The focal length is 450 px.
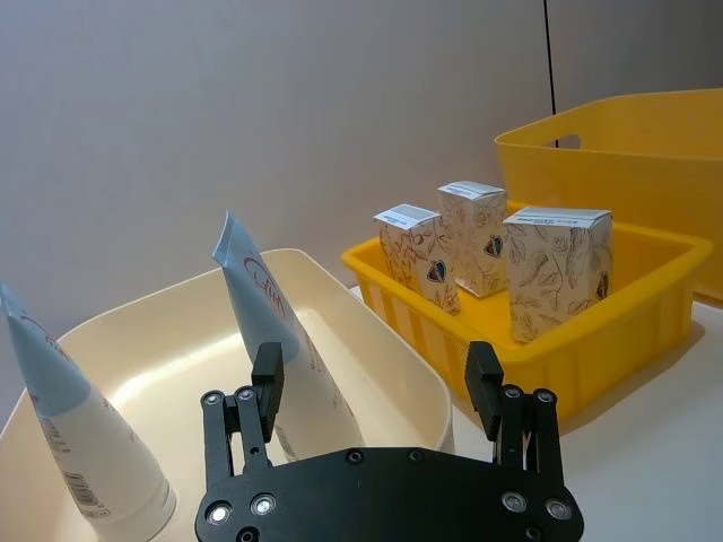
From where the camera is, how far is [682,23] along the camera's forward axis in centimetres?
61.2

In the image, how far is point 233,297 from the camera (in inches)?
7.83

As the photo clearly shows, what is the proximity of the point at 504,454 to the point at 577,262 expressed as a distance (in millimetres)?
184

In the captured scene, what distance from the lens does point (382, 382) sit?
13.18 inches

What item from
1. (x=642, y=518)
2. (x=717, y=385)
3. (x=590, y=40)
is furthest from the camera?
(x=590, y=40)

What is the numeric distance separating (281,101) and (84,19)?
0.17 m

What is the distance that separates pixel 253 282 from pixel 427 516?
123 millimetres

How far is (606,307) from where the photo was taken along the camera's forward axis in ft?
0.83

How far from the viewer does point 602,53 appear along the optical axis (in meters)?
0.58

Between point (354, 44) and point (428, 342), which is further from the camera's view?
point (354, 44)

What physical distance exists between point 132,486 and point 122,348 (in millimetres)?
210

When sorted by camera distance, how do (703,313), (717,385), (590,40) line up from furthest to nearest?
(590,40), (703,313), (717,385)

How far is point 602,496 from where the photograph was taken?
0.23 metres

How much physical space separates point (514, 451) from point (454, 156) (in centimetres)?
44.6

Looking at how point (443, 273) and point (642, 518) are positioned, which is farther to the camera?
point (443, 273)

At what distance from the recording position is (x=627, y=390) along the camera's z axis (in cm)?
28.7

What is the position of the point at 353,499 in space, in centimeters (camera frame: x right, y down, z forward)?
(-0.2, 6.2, 12.1)

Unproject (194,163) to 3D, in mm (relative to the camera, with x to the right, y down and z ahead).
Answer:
(-160, -107, 429)

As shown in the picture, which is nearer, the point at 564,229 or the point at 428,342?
the point at 564,229

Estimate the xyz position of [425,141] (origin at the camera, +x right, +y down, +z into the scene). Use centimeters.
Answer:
(7.6, -15.3, 51.6)

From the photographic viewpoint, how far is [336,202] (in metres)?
0.50

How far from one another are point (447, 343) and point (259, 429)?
178 millimetres

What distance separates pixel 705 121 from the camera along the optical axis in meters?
0.47
